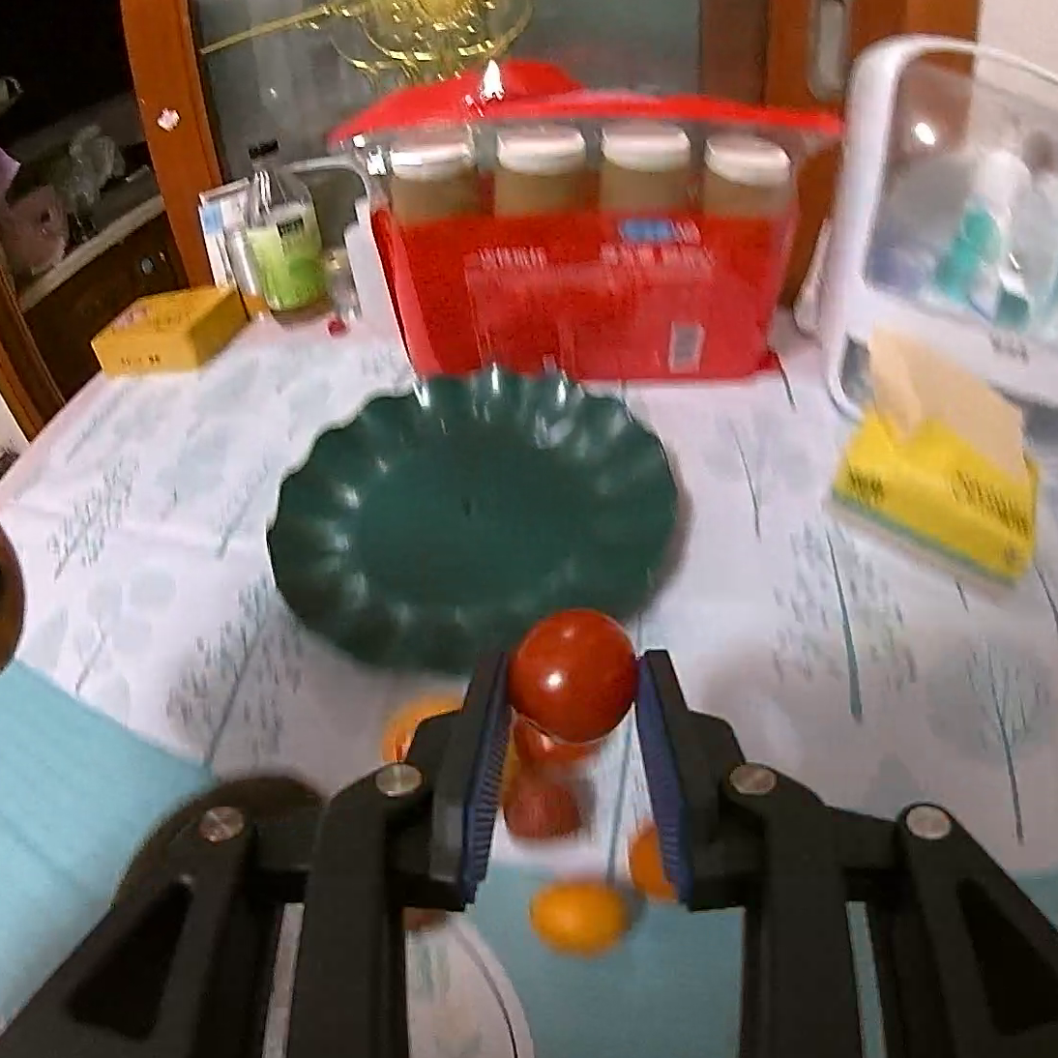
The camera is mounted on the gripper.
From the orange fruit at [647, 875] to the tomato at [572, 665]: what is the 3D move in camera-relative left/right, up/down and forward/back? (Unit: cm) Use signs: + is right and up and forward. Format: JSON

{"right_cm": -2.9, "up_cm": 11.2, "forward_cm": -8.8}

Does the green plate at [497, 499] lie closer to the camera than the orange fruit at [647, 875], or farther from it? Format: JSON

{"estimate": "farther"}

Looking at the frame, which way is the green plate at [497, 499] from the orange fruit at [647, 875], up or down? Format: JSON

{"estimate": "up"}

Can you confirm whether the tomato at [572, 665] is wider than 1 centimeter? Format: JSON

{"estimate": true}

